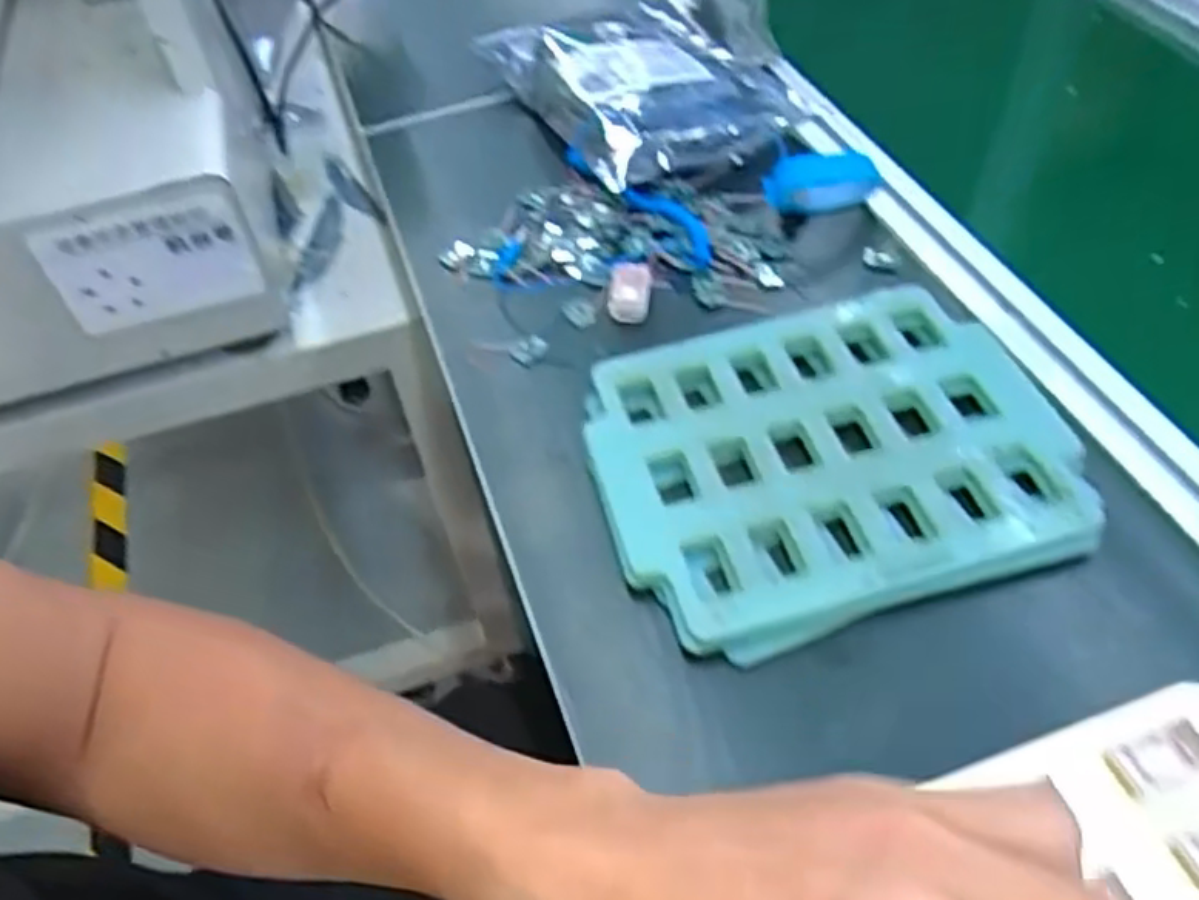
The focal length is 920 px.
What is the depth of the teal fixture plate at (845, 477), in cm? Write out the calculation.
Endpoints: (620, 565), (1067, 421)
Real span ≈ 23.7 cm
Span in the image = sqrt((1067 - 620)^2 + (565 - 421)^2) = 470 px
Depth = focal length * real span / span in the image = 920 * 23.7 / 470 = 46.4 cm
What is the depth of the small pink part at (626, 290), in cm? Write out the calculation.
Endpoints: (629, 262), (629, 325)
Real span ≈ 3.8 cm
Span in the image = 325 - 262 = 63 px
Depth = focal length * real span / span in the image = 920 * 3.8 / 63 = 55.5 cm
